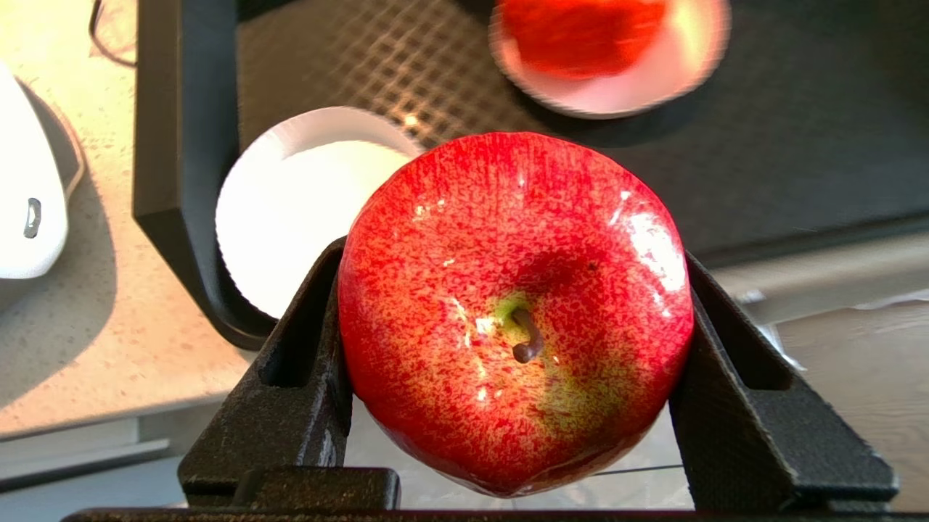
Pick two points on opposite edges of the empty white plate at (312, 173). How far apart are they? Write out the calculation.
Physical size ≈ 10.1 cm
Endpoints: (229, 272), (366, 112)
Size in pixels = √((366 − 229)² + (272 − 112)²) = 211 px
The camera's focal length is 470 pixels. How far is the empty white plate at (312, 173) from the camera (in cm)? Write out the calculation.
Depth = focal length × physical size ÷ size in pixels = 470 × 10.1 ÷ 211 = 22.5 cm
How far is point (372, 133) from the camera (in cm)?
23.5
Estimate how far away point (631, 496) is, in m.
0.918
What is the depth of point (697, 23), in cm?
22.9
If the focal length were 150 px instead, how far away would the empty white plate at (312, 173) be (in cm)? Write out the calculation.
Depth = focal length × physical size ÷ size in pixels = 150 × 10.1 ÷ 211 = 7.2 cm
